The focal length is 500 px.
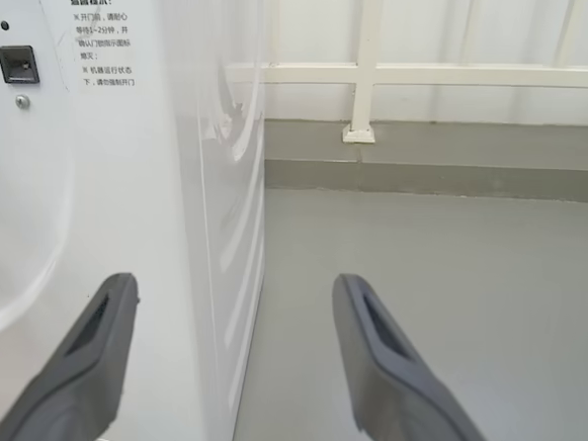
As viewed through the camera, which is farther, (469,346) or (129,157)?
(469,346)

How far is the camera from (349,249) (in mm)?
903

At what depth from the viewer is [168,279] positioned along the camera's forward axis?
0.31 meters

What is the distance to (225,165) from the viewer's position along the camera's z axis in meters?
0.40

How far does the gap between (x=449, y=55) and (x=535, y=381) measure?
2.221ft

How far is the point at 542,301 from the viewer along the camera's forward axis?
800mm

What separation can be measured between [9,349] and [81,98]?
23.0cm

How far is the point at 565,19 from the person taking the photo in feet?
3.36

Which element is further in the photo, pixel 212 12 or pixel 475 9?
pixel 475 9

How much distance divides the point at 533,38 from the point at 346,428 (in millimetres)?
866

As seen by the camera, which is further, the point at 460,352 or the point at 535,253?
the point at 535,253

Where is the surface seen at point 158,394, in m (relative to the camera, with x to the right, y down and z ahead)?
(-0.105, 0.135, 0.376)

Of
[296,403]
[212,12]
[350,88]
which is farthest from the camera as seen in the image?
[350,88]

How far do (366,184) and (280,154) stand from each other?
0.19 m

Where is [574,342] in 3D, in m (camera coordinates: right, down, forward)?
(0.374, 0.164, 0.731)

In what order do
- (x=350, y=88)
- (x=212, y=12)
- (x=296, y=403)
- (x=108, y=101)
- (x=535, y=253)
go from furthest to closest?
(x=350, y=88)
(x=535, y=253)
(x=296, y=403)
(x=212, y=12)
(x=108, y=101)

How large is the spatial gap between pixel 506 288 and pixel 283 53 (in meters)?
0.62

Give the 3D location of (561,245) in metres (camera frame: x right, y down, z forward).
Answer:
(0.453, 0.041, 0.925)

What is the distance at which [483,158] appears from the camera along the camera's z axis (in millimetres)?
1082

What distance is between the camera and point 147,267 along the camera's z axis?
310 millimetres

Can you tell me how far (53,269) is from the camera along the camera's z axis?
318 mm

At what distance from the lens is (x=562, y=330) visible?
2.462 feet

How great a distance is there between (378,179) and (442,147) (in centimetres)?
16.5
